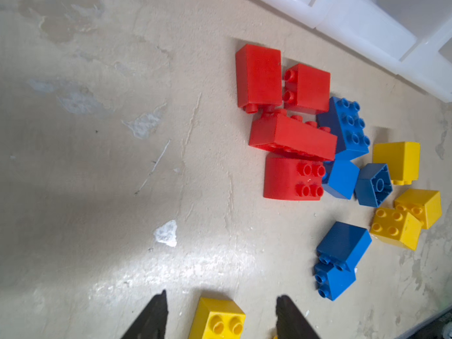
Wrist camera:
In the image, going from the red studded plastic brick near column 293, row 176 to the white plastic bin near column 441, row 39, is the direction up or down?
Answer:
up
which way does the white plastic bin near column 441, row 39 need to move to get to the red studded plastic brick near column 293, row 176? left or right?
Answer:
left
